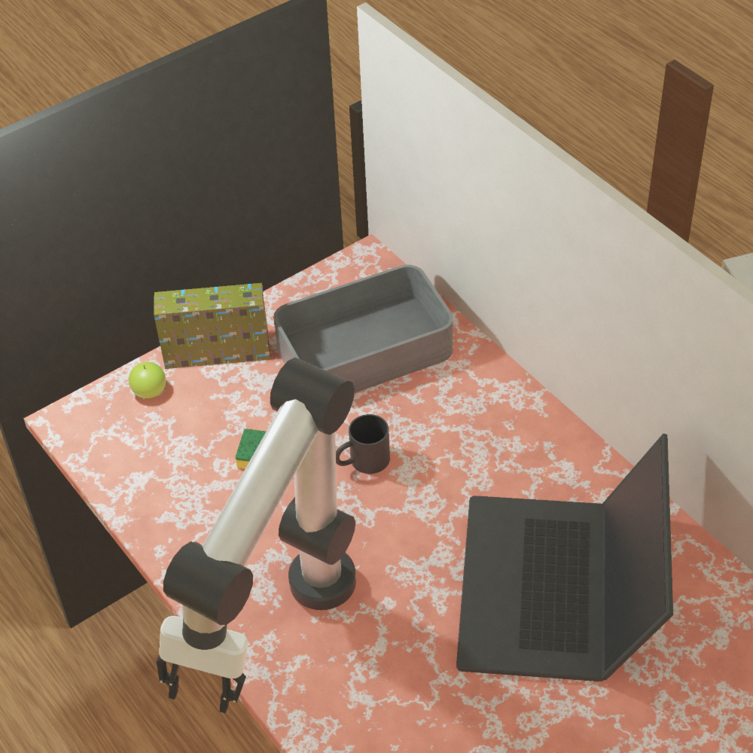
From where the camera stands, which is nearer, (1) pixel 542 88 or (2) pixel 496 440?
(2) pixel 496 440

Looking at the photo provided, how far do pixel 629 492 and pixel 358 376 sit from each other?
22.69 inches

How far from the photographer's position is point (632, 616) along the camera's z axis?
2.370 m

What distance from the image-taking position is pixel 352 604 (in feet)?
8.301

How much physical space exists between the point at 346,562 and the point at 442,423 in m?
0.378

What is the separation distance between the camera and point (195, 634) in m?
2.143

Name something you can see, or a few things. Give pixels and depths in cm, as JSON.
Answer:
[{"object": "laptop", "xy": [568, 578], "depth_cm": 253.4}, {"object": "box", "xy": [211, 325], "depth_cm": 283.0}]

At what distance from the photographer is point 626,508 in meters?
2.528

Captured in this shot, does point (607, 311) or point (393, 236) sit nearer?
point (607, 311)

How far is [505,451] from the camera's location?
107.90 inches

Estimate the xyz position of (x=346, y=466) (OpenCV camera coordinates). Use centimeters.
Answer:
(-5.4, 16.4, 273.0)

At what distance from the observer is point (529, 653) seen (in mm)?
2441

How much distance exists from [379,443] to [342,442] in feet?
0.413

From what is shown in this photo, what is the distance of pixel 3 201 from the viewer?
268.0cm

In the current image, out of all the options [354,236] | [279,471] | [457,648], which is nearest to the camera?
[279,471]

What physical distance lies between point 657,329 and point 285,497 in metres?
0.731

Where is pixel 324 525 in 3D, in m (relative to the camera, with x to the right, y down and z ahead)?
(-0.083, 0.237, 2.391)

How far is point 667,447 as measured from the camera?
8.089 feet
